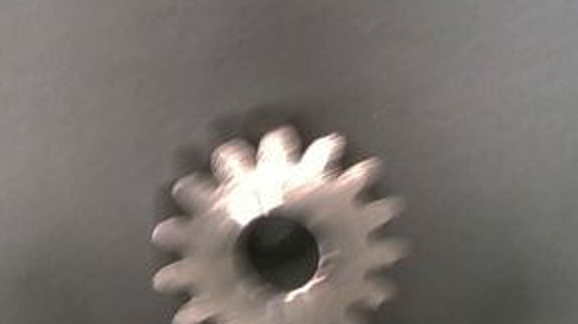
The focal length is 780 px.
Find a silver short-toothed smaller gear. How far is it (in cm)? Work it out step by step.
Position in the image: (285, 199)
Edges: (188, 294), (370, 198)
Apparent span = √((370 − 188)² + (294 − 198)²) = 206 px
True span ≈ 3.5 cm
Distance from the camera = focal length × true span ÷ apparent span = 780 × 3.5 ÷ 206 = 13.3 cm
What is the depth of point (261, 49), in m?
0.15
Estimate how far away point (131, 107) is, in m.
0.15
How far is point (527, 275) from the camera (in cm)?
16.7
